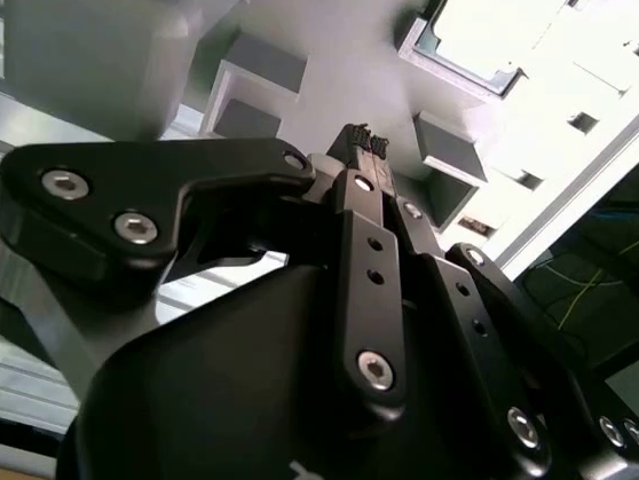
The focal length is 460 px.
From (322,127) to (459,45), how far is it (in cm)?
7.6

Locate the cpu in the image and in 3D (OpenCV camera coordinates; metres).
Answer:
(488, 14), at (0.068, -0.091, 0.182)

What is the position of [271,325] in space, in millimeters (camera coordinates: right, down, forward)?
(-8, 15, 78)

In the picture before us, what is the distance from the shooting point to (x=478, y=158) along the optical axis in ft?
0.722

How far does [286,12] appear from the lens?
199mm

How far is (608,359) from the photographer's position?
1.594m

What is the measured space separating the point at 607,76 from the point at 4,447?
114.0 centimetres

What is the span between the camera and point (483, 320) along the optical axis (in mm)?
98

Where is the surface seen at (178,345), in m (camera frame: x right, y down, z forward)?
(-0.021, 0.015, 0.066)

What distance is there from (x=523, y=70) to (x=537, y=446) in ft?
0.574

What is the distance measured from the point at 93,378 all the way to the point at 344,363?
0.035 metres

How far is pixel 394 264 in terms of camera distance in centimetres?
9.9

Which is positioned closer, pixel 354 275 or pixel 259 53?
pixel 354 275

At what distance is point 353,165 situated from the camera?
0.147 metres

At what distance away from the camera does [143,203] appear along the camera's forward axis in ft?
0.260

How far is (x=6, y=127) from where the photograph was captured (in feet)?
0.817

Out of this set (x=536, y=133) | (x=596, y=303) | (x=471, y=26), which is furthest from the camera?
(x=596, y=303)

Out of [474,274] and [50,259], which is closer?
[50,259]
